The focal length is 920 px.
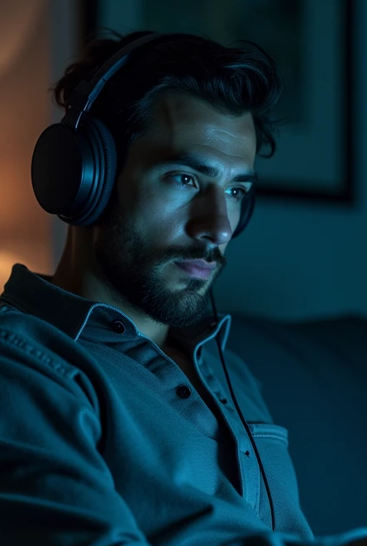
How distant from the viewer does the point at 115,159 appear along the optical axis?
123 centimetres

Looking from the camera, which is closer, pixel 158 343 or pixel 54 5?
pixel 158 343

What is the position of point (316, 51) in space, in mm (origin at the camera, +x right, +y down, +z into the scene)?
(354, -591, 2448)

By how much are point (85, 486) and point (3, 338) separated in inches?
8.3

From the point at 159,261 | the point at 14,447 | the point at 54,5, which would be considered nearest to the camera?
the point at 14,447

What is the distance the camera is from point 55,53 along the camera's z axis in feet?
6.98

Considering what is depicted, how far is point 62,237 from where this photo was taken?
2.07 m

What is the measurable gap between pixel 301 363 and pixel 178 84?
648mm

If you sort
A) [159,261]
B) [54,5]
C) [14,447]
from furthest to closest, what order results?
[54,5]
[159,261]
[14,447]

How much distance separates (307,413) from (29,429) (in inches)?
32.1

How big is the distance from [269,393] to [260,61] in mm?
574

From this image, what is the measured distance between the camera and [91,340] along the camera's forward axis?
1.14 metres

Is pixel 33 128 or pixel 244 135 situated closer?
pixel 244 135

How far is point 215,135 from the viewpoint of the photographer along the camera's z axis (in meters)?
1.26

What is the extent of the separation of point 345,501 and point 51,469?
85 cm

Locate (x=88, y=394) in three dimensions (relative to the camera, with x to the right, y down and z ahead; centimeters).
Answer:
(-10, 13, 100)

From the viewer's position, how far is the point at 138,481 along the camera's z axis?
0.96m

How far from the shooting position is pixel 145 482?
964 millimetres

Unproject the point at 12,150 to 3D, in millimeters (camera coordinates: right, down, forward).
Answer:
(-413, -296, 2218)

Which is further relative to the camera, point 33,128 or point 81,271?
point 33,128

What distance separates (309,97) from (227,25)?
0.30m

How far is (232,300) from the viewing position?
7.50 feet

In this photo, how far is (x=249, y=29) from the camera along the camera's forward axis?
7.74ft
